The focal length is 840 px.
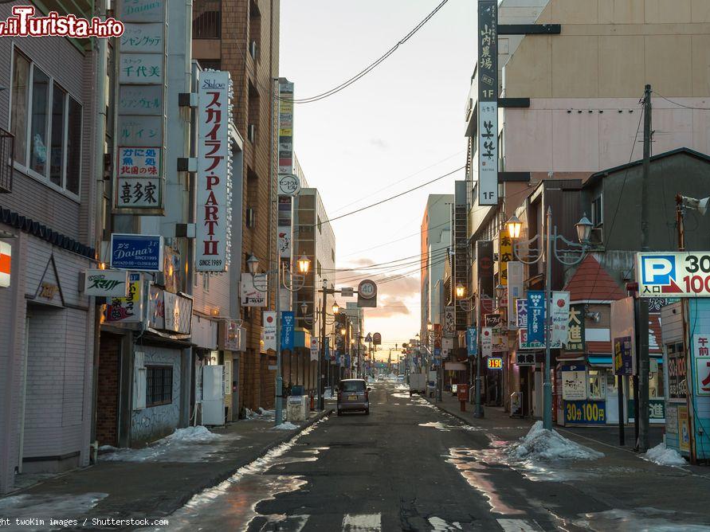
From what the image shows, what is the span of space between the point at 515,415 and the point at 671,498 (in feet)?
96.6

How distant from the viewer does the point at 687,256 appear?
66.4 ft

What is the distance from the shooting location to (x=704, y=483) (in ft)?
53.8

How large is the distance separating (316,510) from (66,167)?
9.53m

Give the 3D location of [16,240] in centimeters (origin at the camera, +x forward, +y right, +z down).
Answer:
(1417, -568, -43)

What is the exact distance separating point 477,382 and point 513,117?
1898 centimetres

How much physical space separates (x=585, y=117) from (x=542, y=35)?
608 centimetres

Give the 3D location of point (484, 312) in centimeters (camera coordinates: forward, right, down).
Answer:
(5409, 834, 299)

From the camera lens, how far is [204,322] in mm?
32087

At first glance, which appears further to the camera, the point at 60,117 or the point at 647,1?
the point at 647,1

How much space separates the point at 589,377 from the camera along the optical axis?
3599 centimetres

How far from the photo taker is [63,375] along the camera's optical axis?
17.1 metres

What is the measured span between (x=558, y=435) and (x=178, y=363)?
13118 mm

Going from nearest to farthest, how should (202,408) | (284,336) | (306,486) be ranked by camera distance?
1. (306,486)
2. (202,408)
3. (284,336)

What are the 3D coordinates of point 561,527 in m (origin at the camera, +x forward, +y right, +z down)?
(11.57, 2.83, 3.59)

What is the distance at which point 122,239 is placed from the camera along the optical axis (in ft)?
65.1

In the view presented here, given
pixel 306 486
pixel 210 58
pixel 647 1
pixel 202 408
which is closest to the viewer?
pixel 306 486

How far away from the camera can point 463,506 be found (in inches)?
521

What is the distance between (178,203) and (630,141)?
35058 mm

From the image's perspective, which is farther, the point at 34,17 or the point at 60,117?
the point at 60,117

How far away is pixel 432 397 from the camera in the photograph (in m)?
79.5

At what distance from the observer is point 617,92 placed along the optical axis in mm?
54210

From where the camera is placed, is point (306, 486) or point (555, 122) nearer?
point (306, 486)
